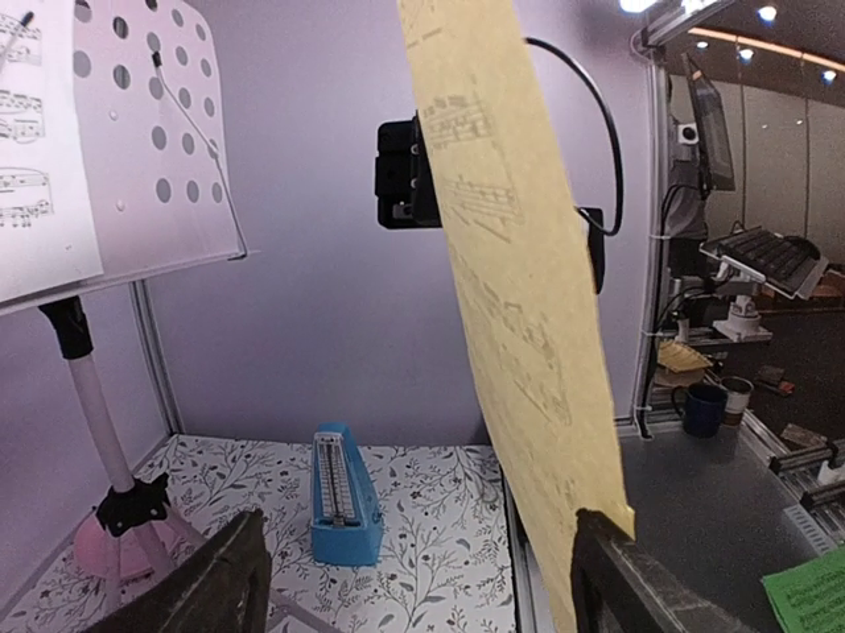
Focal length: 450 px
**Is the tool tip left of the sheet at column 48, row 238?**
No

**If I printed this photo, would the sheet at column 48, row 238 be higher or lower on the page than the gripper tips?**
Higher

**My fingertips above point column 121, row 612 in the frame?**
Yes

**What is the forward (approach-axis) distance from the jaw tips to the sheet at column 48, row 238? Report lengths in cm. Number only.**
11.8

